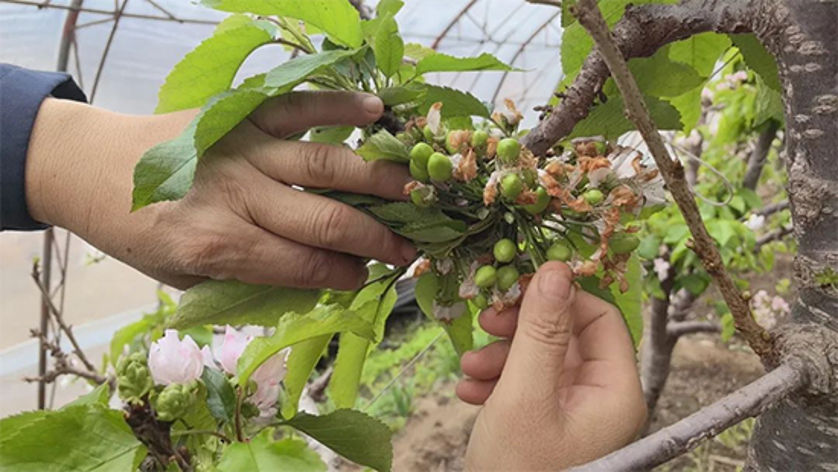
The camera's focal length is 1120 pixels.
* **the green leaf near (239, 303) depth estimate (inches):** 21.1
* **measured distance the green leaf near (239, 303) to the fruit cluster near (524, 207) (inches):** 5.8
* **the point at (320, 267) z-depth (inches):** 20.9
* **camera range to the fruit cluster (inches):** 19.3
